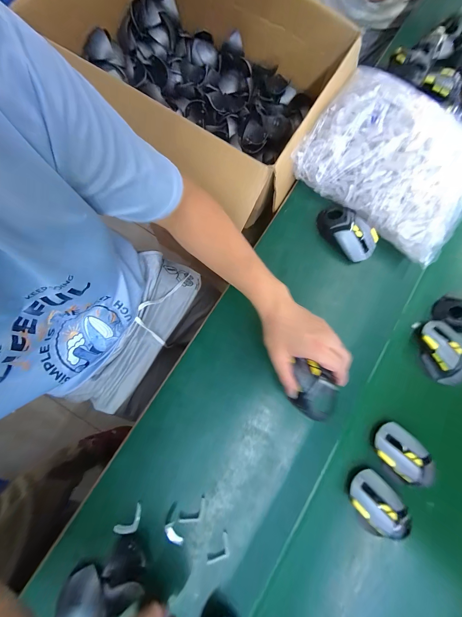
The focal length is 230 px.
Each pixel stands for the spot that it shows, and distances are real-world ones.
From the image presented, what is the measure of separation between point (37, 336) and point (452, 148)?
69.7 cm

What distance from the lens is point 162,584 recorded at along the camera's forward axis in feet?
1.068

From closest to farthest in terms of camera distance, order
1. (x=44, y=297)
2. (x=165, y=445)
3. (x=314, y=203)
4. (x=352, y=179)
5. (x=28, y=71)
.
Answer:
1. (x=28, y=71)
2. (x=44, y=297)
3. (x=165, y=445)
4. (x=352, y=179)
5. (x=314, y=203)

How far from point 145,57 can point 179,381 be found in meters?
0.742

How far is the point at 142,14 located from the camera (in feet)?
1.719

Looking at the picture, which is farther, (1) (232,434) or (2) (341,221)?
(2) (341,221)

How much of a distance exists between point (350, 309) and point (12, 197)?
1.562 feet

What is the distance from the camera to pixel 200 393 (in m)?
0.393

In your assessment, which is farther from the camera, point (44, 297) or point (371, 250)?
point (371, 250)

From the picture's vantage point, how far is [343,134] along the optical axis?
0.408m

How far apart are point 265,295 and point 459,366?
37.0 centimetres

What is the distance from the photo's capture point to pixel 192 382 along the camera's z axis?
39.5cm

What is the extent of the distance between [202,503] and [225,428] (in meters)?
0.113

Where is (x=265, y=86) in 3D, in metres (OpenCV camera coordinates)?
(0.084, -0.534, 0.552)

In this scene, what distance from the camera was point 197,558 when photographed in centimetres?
34.4

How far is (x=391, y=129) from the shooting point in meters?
0.390

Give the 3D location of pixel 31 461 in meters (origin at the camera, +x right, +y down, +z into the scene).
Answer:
(-0.806, 0.620, 0.928)

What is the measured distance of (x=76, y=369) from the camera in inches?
13.93

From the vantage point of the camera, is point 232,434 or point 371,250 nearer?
point 232,434

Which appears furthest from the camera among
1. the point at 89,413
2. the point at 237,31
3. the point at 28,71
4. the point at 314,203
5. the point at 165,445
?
the point at 89,413

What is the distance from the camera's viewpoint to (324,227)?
0.438 m

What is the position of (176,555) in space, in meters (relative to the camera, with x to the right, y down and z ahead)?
(-0.080, 0.362, 0.338)

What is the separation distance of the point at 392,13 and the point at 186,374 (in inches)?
43.44
